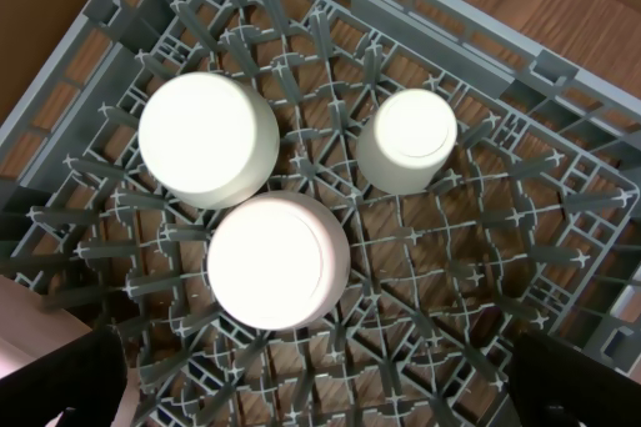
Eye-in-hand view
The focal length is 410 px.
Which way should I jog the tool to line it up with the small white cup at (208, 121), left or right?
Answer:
left
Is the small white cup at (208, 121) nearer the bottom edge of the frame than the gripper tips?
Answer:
no
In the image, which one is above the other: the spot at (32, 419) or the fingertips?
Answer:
the fingertips
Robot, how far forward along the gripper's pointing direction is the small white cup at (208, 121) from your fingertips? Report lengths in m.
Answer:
0.244 metres
